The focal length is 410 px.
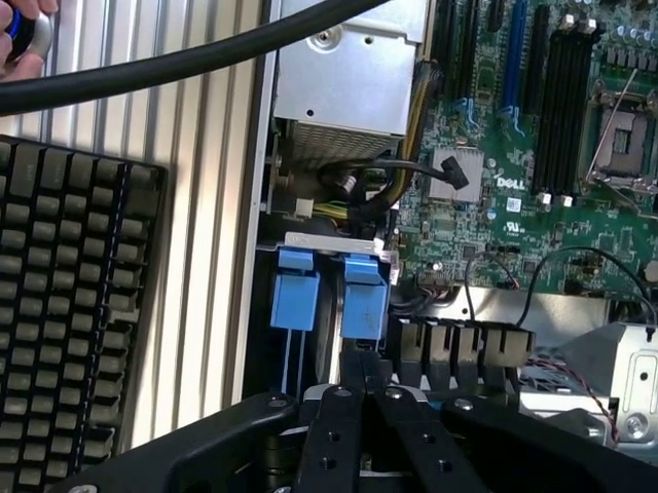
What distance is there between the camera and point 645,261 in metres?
0.37

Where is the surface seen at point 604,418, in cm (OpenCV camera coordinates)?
(19.7, 12.0, 28.6)

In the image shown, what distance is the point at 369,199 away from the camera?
0.883 feet

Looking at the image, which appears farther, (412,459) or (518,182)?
(518,182)

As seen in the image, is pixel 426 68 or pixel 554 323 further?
pixel 554 323

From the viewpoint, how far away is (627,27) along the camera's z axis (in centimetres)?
35.2

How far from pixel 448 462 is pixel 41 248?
0.32 m

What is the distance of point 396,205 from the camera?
0.28 meters

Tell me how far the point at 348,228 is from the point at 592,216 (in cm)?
23.7

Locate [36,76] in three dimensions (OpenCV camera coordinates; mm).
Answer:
(-223, -133, 305)

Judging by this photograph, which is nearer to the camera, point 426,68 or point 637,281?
point 426,68

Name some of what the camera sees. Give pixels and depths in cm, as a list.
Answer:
- disk (364, 299): 19.8 cm
- power supply (350, 72): 18.2 cm

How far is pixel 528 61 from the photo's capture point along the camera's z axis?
341 millimetres

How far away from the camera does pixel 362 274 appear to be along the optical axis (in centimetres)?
19.0

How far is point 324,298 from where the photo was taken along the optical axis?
0.685 feet

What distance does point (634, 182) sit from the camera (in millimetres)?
360

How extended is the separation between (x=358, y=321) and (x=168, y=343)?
0.21 m

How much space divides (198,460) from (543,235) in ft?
1.16
